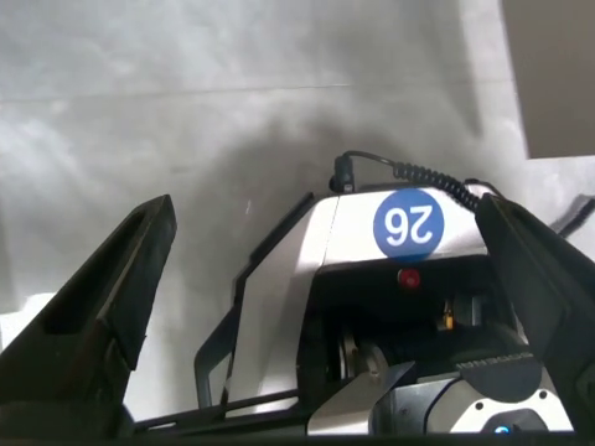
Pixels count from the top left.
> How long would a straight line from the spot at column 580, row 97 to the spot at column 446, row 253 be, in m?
about 0.270 meters
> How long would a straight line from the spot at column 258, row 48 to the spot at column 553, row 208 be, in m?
about 0.664 meters
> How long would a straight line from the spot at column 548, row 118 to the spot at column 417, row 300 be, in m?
about 0.336 meters
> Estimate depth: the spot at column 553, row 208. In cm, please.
about 82.2 centimeters
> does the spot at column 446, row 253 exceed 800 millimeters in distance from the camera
no
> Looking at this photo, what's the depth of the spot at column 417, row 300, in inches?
about 20.7 inches
